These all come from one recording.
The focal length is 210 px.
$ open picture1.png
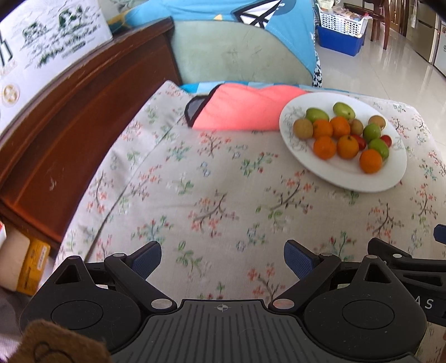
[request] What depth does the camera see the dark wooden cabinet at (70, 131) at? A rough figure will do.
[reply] Roughly 223 mm
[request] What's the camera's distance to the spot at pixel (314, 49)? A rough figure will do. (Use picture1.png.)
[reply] Roughly 324 mm
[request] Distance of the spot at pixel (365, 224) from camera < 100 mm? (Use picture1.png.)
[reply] Nope
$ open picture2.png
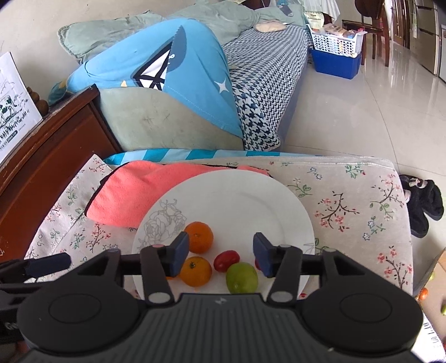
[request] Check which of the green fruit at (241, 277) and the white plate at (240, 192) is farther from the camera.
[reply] The white plate
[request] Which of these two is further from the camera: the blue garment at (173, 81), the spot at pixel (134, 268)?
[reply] The blue garment at (173, 81)
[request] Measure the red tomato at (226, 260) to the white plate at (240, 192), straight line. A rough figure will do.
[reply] Roughly 94 mm
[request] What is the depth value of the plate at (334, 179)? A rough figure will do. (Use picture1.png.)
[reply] Roughly 217 mm
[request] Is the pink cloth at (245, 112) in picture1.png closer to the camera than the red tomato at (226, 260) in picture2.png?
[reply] Nope
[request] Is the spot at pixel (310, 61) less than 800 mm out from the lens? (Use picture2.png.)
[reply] Nope
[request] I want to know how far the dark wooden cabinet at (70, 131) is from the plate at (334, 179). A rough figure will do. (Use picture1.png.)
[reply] Roughly 350 mm
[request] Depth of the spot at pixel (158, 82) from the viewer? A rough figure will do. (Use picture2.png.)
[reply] Roughly 303 mm
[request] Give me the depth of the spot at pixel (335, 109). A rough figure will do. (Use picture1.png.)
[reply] Roughly 272 mm
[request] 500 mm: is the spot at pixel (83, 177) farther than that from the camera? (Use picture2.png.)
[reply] Nope
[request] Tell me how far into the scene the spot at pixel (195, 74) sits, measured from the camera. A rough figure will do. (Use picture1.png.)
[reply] Roughly 448 mm
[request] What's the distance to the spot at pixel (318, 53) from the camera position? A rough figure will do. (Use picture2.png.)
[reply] Roughly 1200 mm
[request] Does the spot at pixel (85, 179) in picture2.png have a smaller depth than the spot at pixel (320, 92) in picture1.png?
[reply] Nope
